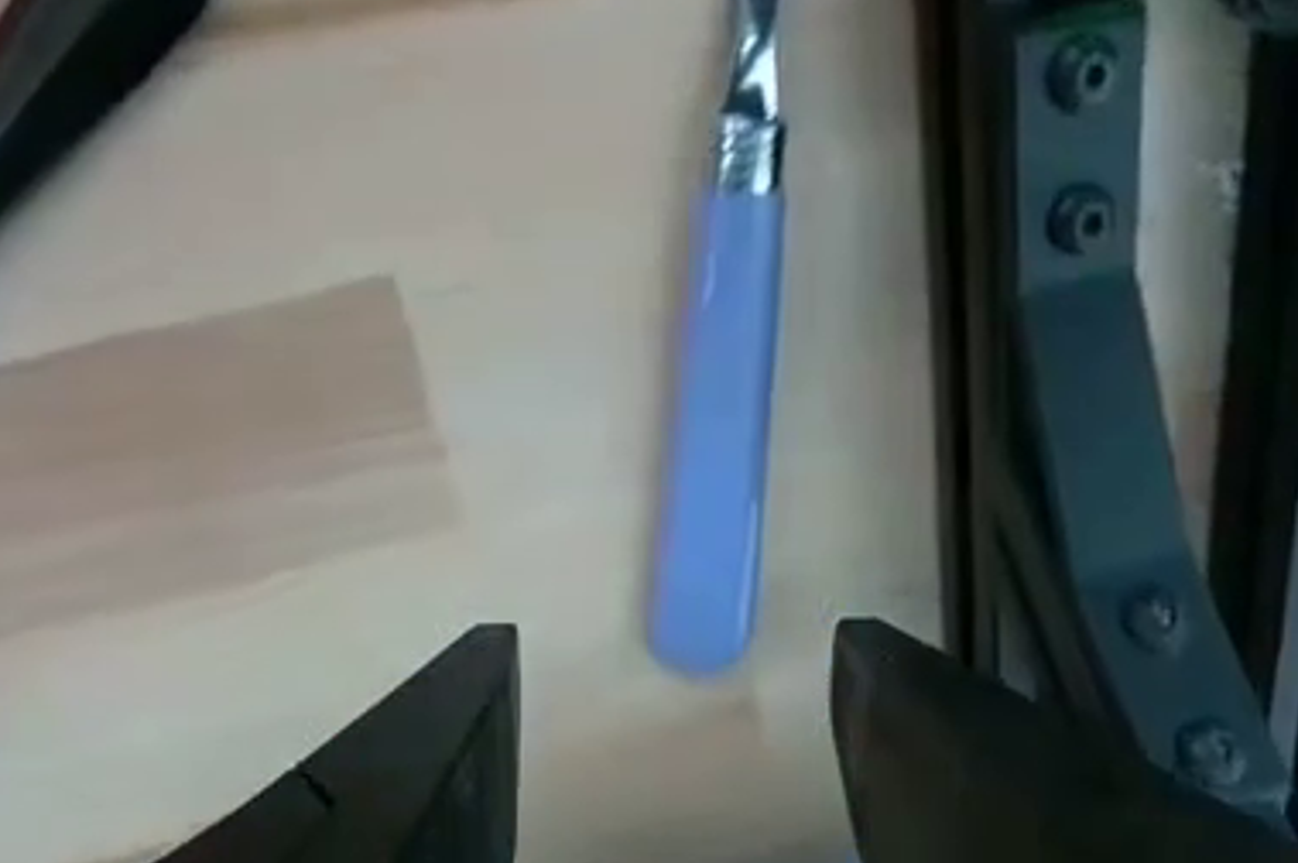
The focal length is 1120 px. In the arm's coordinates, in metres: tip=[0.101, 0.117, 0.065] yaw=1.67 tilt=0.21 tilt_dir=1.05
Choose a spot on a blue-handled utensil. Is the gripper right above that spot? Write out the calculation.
Blue-handled utensil: pixel (731, 357)
Where the gripper would land: (581, 389)
Error right in the image ≈ 0.024 m
Error up in the image ≈ 0.005 m
Image right, in the arm's axes = (cos(yaw), sin(yaw)) = (cos(1.67), sin(1.67)) = (-0.099, 0.995)
Image up, in the arm's axes = (-sin(yaw), cos(yaw)) = (-0.995, -0.099)
Move = error right × image right + error up × image up = 0.024 × (-0.099, 0.995) + 0.005 × (-0.995, -0.099) = (-0.007, 0.023) m
Goal = tip + move = (0.101, 0.117) + (-0.007, 0.023) = (0.094, 0.140) m
Distance to move = √((-0.007)² + 0.023²) = 0.024 m
Lined up (within 0.02 m)? 0.024 ≥ 0.02, so no
